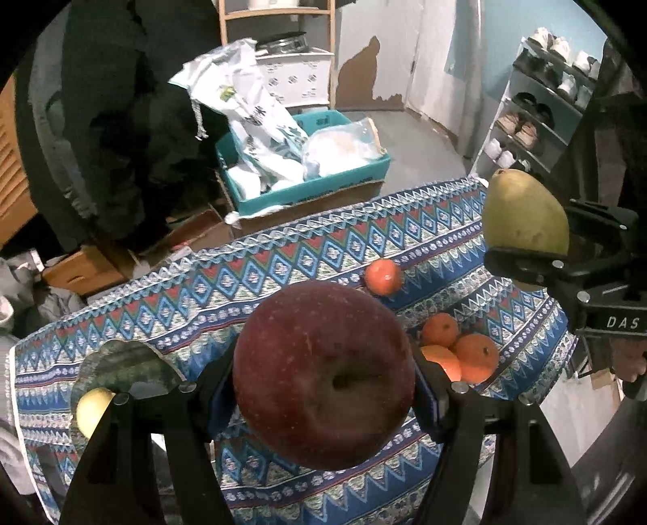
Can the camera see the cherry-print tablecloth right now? nope
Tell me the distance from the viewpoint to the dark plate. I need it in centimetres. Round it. approximately 23 centimeters
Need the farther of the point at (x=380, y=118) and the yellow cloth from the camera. I can't see the yellow cloth here.
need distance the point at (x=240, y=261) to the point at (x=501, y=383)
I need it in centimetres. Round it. approximately 38 centimeters
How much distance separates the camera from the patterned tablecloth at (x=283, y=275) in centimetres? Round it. approximately 31 centimeters
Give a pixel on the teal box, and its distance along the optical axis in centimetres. (x=307, y=186), 44 centimeters
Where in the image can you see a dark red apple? (x=324, y=376)
